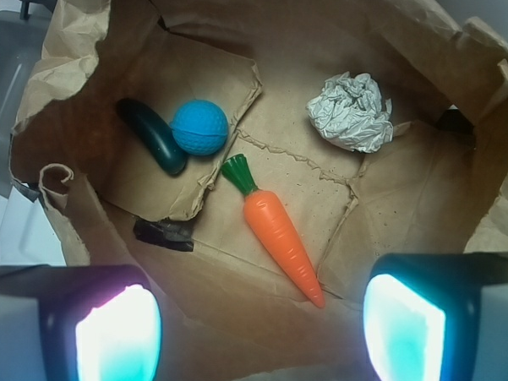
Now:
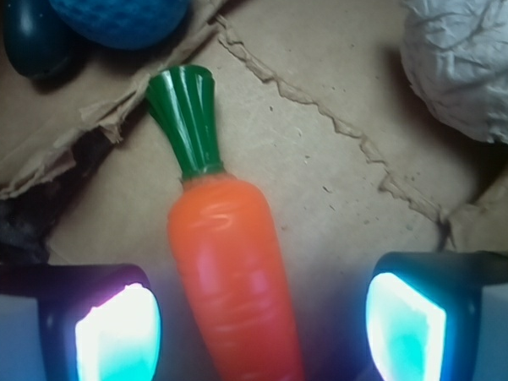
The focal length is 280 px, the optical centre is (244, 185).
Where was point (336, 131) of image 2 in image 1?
[296, 160]
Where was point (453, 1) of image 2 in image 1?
[320, 112]
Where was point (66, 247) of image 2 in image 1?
[200, 237]
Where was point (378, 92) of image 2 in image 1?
[309, 139]
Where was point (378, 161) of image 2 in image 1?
[316, 167]
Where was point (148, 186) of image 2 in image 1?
[228, 203]
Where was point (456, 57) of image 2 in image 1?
[326, 130]
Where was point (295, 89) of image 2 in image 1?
[275, 148]
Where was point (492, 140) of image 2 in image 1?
[353, 150]
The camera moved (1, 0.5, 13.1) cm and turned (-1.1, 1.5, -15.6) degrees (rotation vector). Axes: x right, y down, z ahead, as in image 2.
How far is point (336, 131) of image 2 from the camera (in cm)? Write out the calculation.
In image 1: (296, 160)
Lens distortion: small
Without the rotation = (296, 160) rotated by (1.1, -1.5, 15.6) degrees = (294, 169)
Disparity in x = 294 - 336 = -42 px
Pixels from centre = 294 - 244 = 50 px
Depth = (focal length * move right - pixels from centre * move ahead) / disparity = (280 * 1 - 50 * 13.1) / (-42) = (280 - 655) / (-42) = -375 / (-42) = 8.9 cm
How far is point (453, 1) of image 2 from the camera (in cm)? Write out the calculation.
In image 1: (320, 112)
Lens distortion: too large to triangulate
Depth by eye: about 5.9 cm
